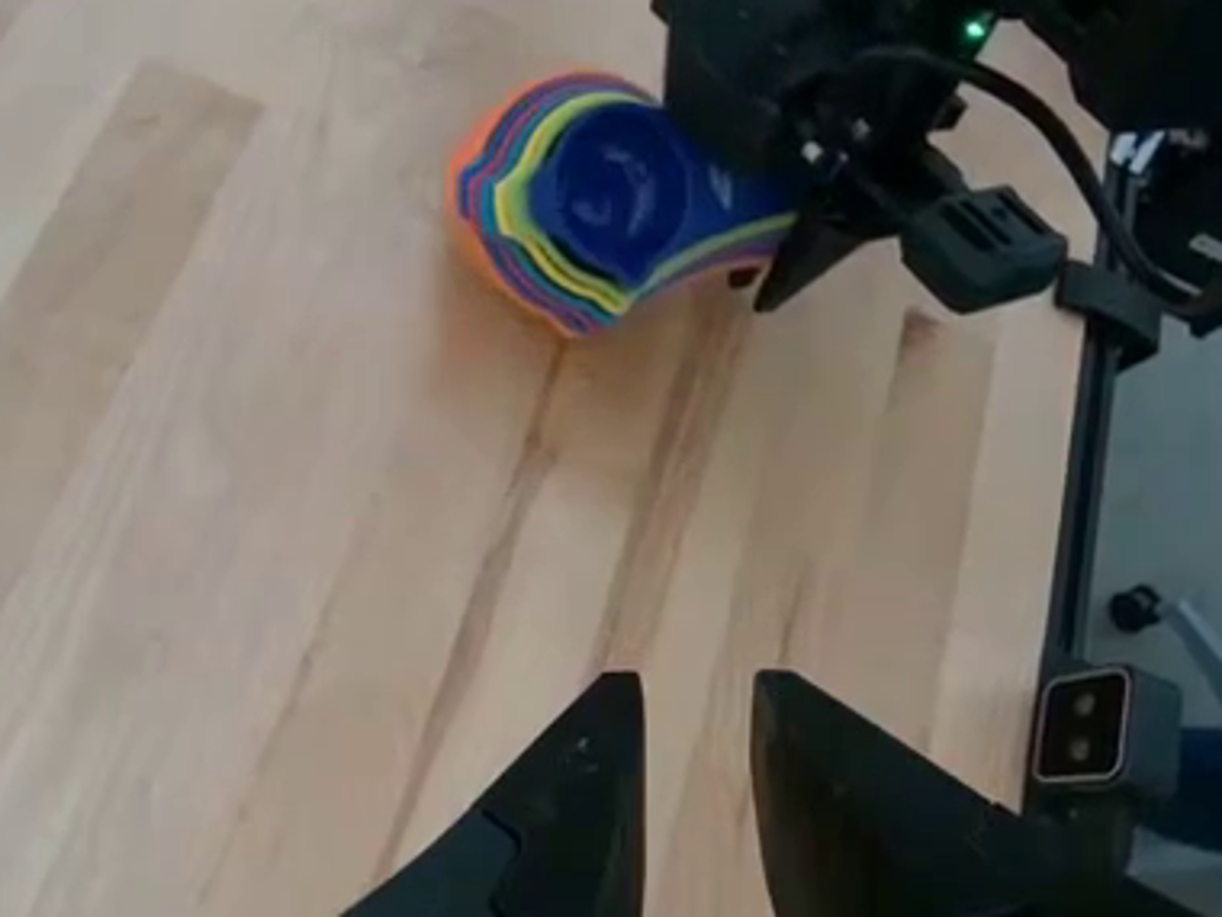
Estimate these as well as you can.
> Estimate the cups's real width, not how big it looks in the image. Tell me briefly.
8.9 cm
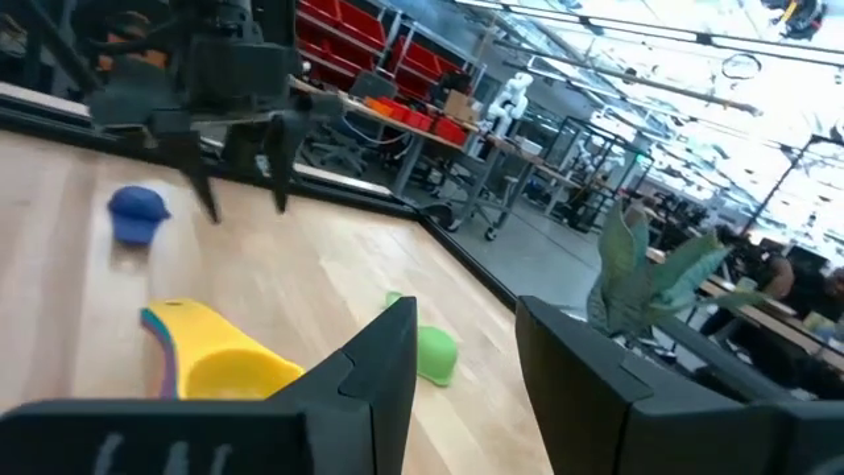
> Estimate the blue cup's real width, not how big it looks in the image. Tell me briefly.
5.3 cm
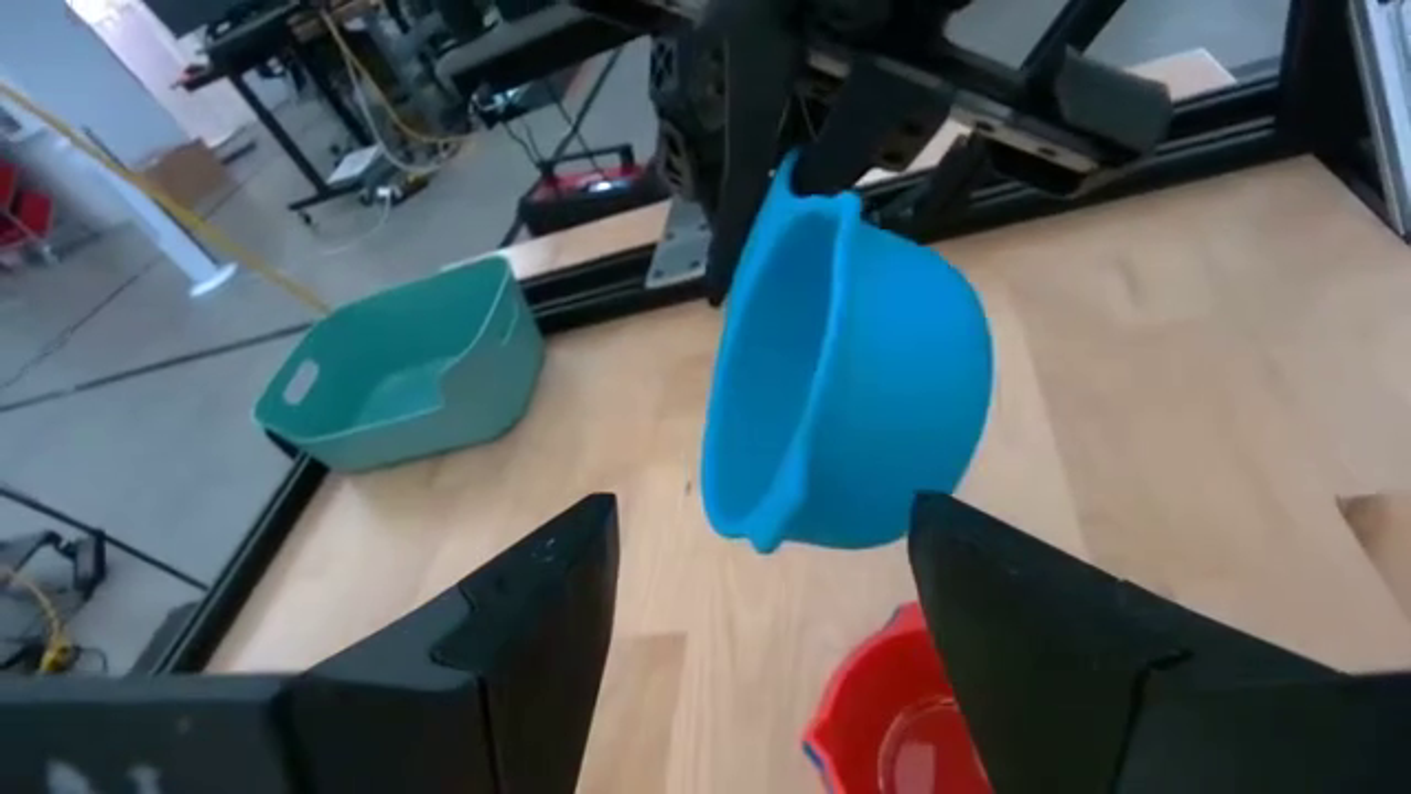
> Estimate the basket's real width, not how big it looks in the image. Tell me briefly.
22.0 cm
